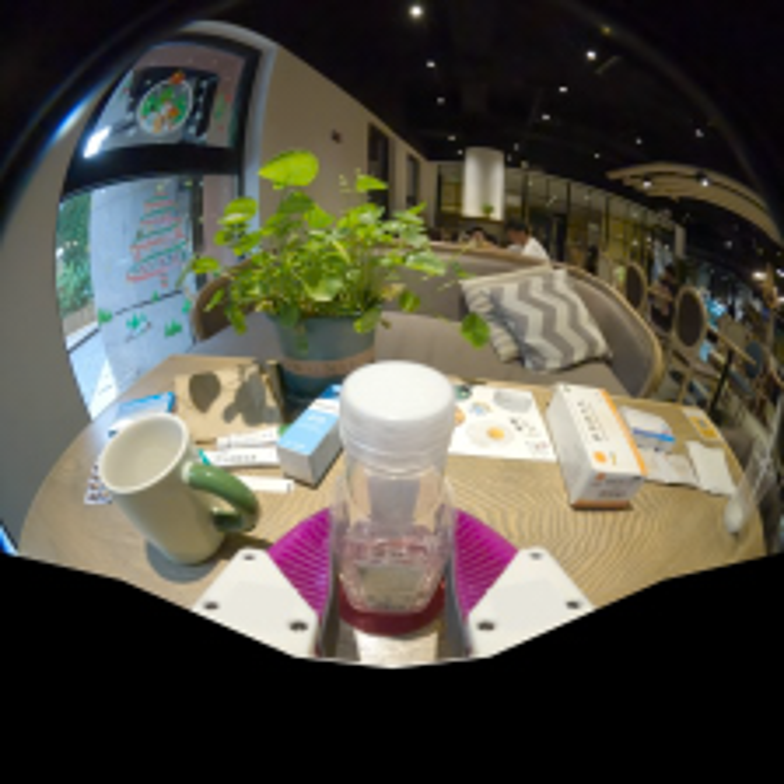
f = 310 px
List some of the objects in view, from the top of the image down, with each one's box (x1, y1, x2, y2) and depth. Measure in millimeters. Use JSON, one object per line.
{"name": "white cylindrical lamp", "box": [462, 147, 504, 220], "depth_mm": 3755}
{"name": "green potted plant", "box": [178, 150, 466, 399], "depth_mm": 273}
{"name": "gray sofa", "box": [192, 245, 662, 396], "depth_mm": 1130}
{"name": "wooden chair", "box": [623, 262, 648, 315], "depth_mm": 1948}
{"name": "gray zigzag pillow", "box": [490, 270, 612, 371], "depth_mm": 965}
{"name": "wooden chair", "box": [189, 276, 231, 340], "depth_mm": 1041}
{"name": "brown paper bag", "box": [175, 364, 284, 441], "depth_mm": 341}
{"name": "white orange box", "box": [546, 385, 648, 508], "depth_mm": 222}
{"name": "blue white box", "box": [276, 385, 343, 486], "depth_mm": 252}
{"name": "white printed paper", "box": [448, 385, 556, 462], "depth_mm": 359}
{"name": "blue white box", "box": [108, 392, 175, 438], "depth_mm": 323}
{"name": "white mug", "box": [98, 413, 259, 564], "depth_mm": 157}

